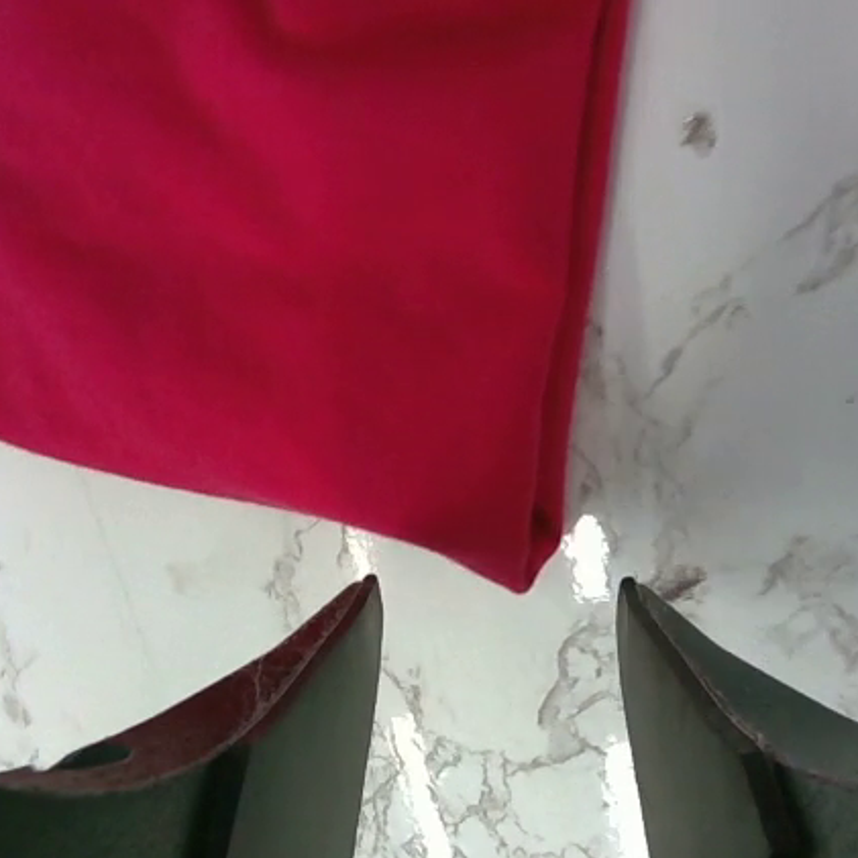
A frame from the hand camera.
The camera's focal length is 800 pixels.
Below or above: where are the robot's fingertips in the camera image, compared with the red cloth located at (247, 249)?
below
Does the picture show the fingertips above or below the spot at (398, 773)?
above
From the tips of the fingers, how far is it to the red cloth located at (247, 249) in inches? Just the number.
3.2
